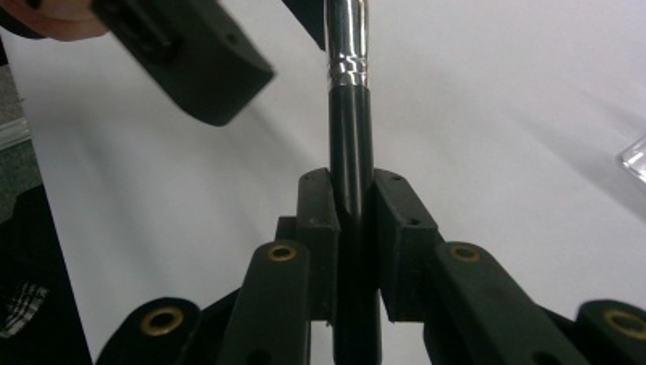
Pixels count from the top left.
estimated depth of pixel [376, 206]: 8 cm
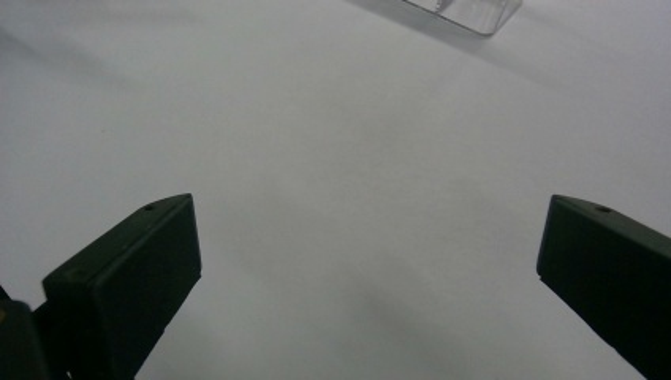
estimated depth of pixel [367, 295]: 16 cm
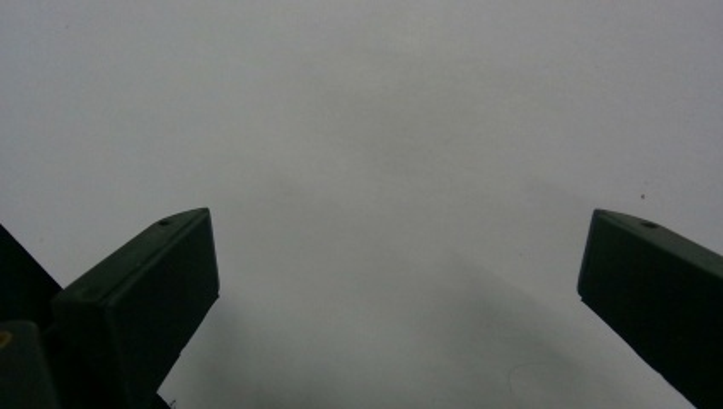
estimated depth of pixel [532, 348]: 13 cm
